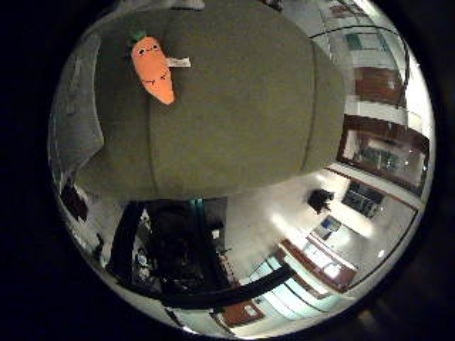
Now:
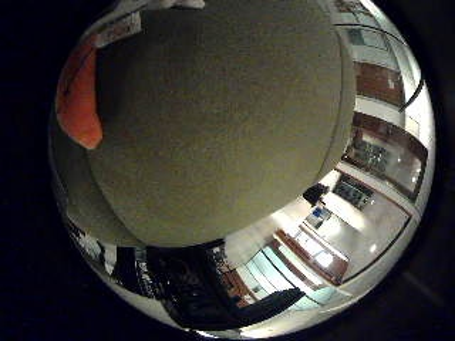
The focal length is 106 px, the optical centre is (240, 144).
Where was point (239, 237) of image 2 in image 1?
[242, 242]
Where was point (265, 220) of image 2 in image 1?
[268, 226]
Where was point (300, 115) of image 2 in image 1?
[265, 105]
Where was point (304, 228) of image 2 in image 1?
[312, 239]
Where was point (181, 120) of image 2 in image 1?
[202, 102]
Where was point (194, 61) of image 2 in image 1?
[208, 81]
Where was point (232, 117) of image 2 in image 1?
[223, 103]
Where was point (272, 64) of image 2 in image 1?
[242, 80]
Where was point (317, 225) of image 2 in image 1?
[325, 236]
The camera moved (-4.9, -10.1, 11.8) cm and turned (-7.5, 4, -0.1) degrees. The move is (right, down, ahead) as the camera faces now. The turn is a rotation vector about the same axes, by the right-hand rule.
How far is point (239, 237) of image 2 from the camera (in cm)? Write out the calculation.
In image 1: (242, 242)
Lens distortion: too large to triangulate
Estimated depth ≈ 118.2 cm
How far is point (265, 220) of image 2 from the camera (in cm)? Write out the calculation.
In image 1: (268, 226)
Lens distortion: too large to triangulate
Estimated depth ≈ 128.8 cm
